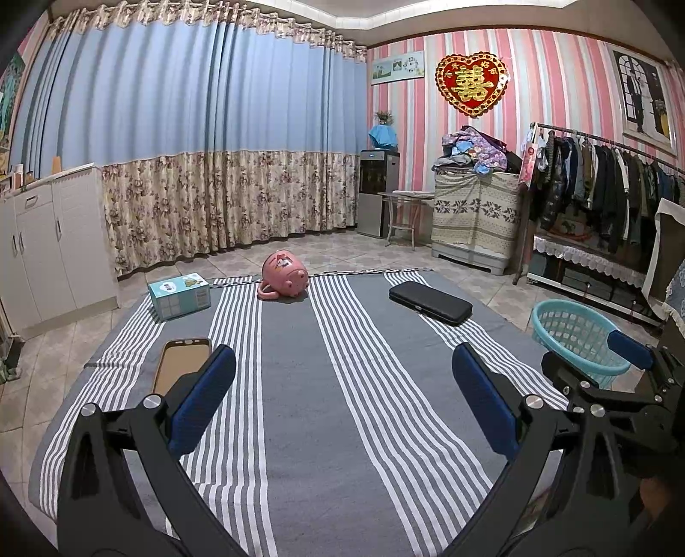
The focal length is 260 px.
**In terms of distance to the camera, which is greater: the point at 208,145 or the point at 353,486? Answer in JSON.**
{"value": "point at 208,145"}

**Range to the point at 500,123, in feet? Answer in JSON.**
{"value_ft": 6.4}

**Estimate the distance between the camera and the point at 428,112. I need it in feet. Answer in JSON.**
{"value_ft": 8.1}

**What distance is the point at 248,58 from the camera at, in feet? Answer in JSON.**
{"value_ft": 5.9}

**Tell me the distance from the viewpoint to the point at 383,420. I need it in feet. Answer in JSON.**
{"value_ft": 0.8}

